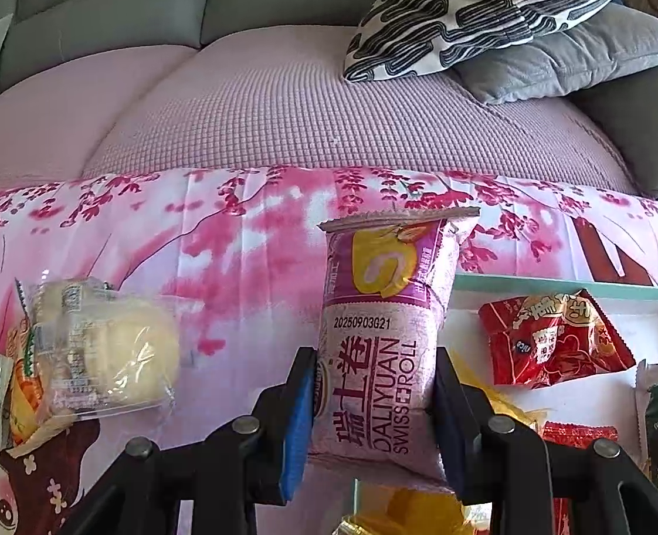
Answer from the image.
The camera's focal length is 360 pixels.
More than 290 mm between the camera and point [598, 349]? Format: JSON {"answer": false}
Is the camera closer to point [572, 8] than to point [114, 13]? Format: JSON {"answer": true}
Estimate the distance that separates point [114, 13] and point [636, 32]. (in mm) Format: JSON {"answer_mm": 1077}
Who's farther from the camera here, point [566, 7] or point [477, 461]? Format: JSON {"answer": "point [566, 7]"}
